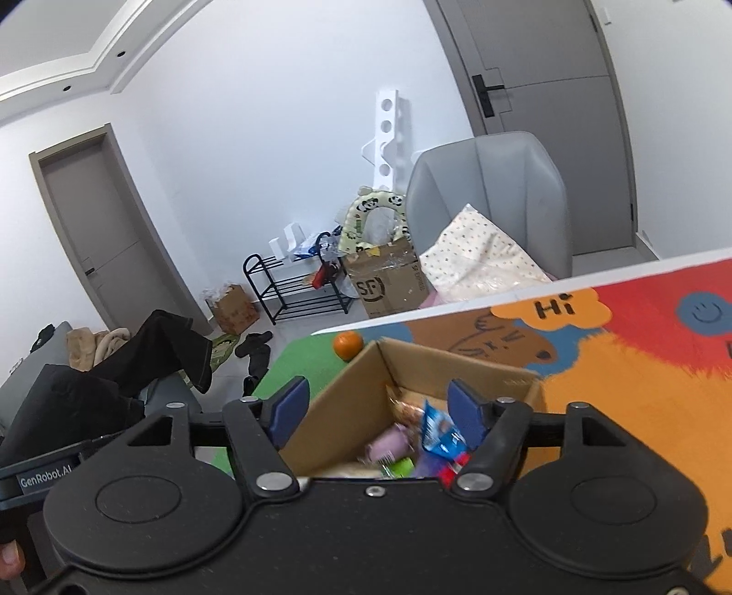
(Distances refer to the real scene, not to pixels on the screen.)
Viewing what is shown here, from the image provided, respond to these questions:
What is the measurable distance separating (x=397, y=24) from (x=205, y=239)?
6.722 ft

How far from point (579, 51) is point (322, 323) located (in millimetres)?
2260

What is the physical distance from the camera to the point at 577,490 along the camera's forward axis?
48 millimetres

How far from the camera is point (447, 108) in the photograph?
1568mm

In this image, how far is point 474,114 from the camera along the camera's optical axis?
154.1cm

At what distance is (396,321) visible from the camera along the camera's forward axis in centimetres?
53.7

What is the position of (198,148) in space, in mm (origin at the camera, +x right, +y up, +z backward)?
(-1252, 1082, -2013)

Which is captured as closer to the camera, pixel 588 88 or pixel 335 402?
pixel 335 402

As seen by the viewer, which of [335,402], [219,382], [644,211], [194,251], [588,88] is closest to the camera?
[335,402]

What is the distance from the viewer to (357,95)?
1633 millimetres

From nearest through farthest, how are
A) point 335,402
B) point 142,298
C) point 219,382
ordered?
point 335,402 → point 219,382 → point 142,298

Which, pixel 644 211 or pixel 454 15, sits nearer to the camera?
pixel 454 15

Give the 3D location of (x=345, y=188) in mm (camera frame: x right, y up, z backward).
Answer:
(-181, 673, -1957)

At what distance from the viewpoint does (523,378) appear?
8.67 inches

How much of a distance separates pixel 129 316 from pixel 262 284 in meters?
1.130

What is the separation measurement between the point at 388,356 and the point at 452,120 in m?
1.677

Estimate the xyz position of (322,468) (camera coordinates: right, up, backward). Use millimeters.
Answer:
(-48, -149, -279)

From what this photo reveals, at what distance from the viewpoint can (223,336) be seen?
2.563 metres

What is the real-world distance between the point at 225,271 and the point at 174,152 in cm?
104.9

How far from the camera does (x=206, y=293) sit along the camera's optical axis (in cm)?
263.6

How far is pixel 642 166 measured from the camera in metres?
1.273

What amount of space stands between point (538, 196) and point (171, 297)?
110.82 inches

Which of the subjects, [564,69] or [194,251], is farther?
[194,251]
